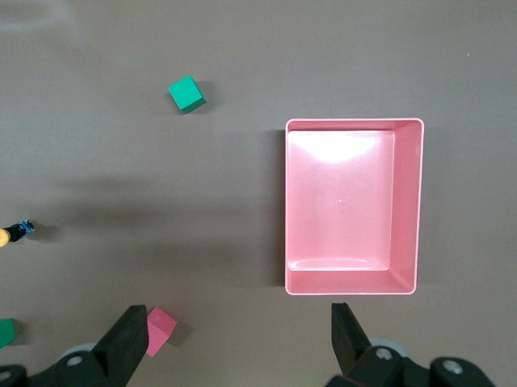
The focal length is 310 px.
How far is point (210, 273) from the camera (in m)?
0.684
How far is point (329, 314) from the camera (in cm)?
68.7
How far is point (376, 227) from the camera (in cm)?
66.1
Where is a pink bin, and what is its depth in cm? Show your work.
Position in the image: (354, 169)
Opposite edges: (286, 206), (420, 207)
Size in the image = √((420 - 286)² + (207 - 206)²) = 134 px
Real size ≈ 25.3 cm
Depth = focal length · real size / size in the image = 310 · 25.3 / 134 = 58.5 cm
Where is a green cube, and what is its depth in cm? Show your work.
Position in the image: (186, 93)
Opposite edges: (175, 101), (198, 88)
Size in the image = √((198 - 175)² + (101 - 88)²) = 26 px
Real size ≈ 4.9 cm
Depth = focal length · real size / size in the image = 310 · 4.9 / 26 = 58.4 cm
